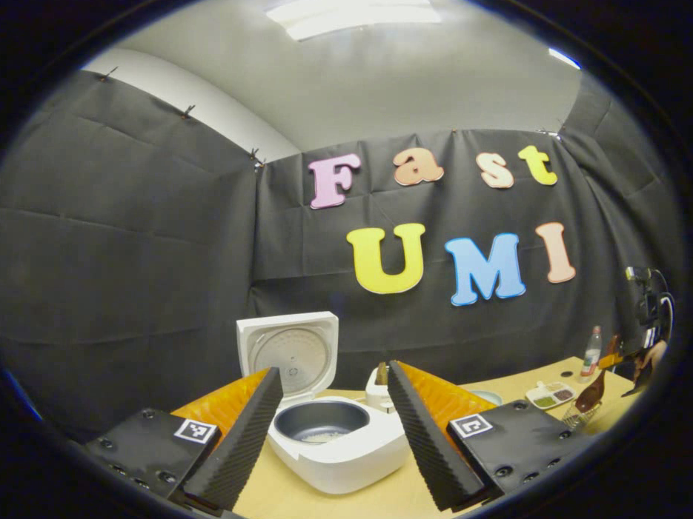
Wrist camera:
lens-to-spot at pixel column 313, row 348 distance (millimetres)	539
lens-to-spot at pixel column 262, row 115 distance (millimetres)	2197
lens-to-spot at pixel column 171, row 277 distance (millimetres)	735
